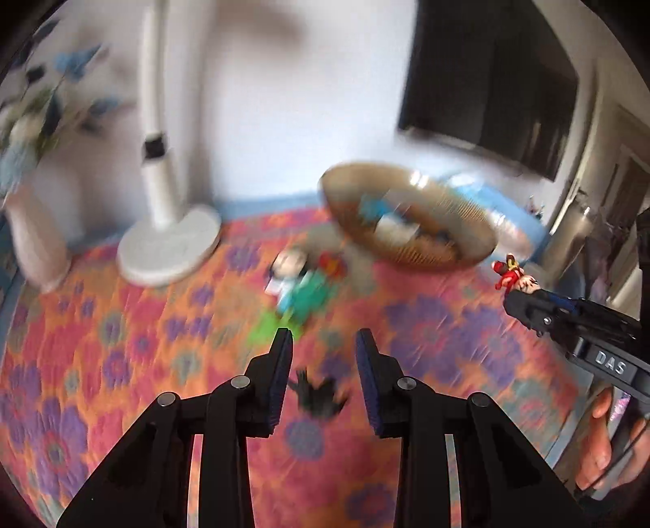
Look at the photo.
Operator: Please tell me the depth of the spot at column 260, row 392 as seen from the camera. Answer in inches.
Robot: About 3.0 in.
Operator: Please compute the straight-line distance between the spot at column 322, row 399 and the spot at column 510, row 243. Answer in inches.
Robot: About 20.3 in.
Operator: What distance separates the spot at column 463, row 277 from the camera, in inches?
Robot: About 12.7 in.
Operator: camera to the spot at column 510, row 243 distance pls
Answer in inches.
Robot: About 17.3 in.
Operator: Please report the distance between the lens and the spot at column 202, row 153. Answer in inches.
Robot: About 13.3 in.
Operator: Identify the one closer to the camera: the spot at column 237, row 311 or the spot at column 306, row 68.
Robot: The spot at column 237, row 311.
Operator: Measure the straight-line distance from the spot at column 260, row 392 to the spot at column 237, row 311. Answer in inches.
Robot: About 7.0 in.
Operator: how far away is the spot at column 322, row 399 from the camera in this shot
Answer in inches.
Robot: About 7.3 in.
